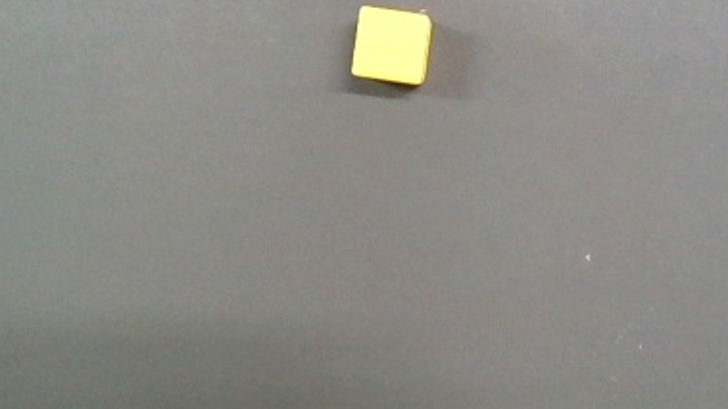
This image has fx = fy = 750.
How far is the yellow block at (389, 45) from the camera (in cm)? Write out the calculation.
Real span ~ 5.2 cm
Endpoints: (357, 41), (429, 50)
Span in the image = sqrt((429 - 357)**2 + (50 - 41)**2) = 73 px
Depth = focal length * real span / span in the image = 750 * 5.2 / 73 = 53.4 cm
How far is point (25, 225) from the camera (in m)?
0.60
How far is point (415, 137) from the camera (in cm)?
59.1
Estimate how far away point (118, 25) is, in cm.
58.6
